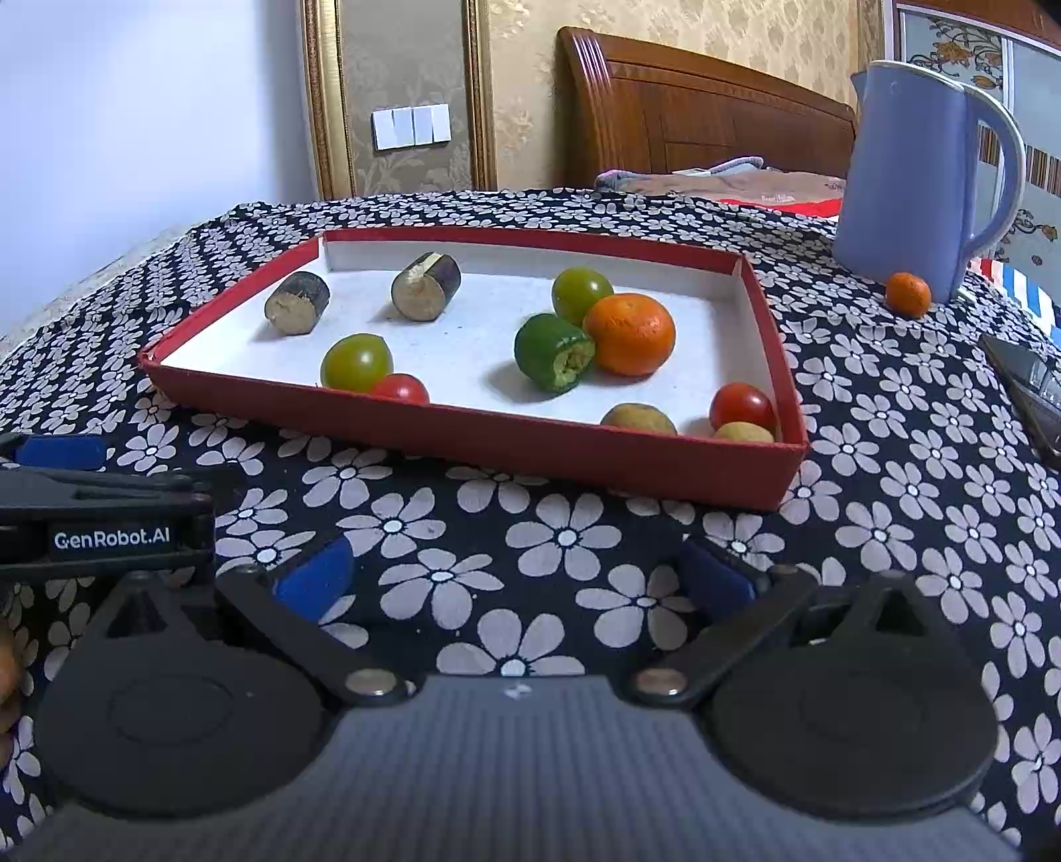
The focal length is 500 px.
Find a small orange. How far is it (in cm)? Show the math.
Location: (631, 330)
Edges: (616, 294), (647, 374)
Span in pixels = √((647 − 616)² + (374 − 294)²) = 86 px
Physical span ≈ 4.1 cm
Distance from the camera = focal length × physical span ÷ span in pixels = 500 × 4.1 ÷ 86 = 23.8 cm
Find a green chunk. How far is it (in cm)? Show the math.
Location: (554, 351)
Edges: (520, 329), (582, 374)
Span in pixels = √((582 − 520)² + (374 − 329)²) = 77 px
Physical span ≈ 3.5 cm
Distance from the camera = focal length × physical span ÷ span in pixels = 500 × 3.5 ÷ 77 = 22.7 cm
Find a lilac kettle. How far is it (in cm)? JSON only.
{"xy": [908, 211], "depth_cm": 32.6}
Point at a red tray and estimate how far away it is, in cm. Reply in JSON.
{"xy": [223, 360], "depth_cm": 27.3}
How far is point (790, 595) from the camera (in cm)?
7.4
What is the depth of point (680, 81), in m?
1.158
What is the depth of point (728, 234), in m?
0.464
